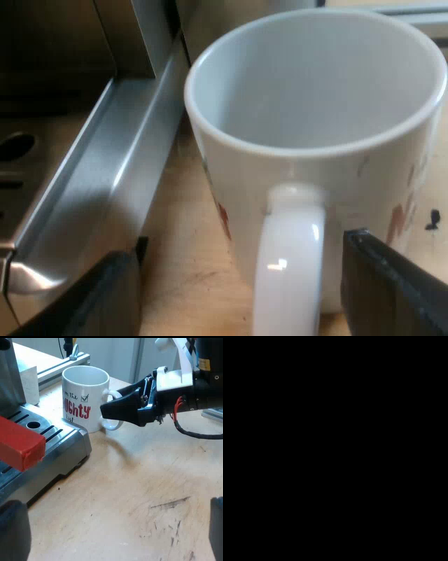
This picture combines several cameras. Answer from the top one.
Compared to point <189, 82>, how much farther from the lens is the white mug near <308, 98>? Reply in plain English. -> It's 43 millimeters deeper.
For the wooden table near <184, 279> and point <3, 318>, whose distance to the camera is larger? Reply in plain English. -> The wooden table near <184, 279>, I'd say.
what is distance of point <230, 260> to the camera
Reply in plain English. -> The depth is 203 millimeters.
Is it the case that point <157, 199> lies farther from the camera than point <404, 75>? -> yes
What distance separates point <157, 139> from the camera? Reply in plain English. -> Estimated at 216 millimeters.
What's the z-distance of point <307, 74> from the camera? Reply in plain English. -> Its depth is about 178 millimeters.
What distance separates the white mug near <308, 98> from the wooden table near <184, 279>? Reply in plain English. -> ~100 millimeters
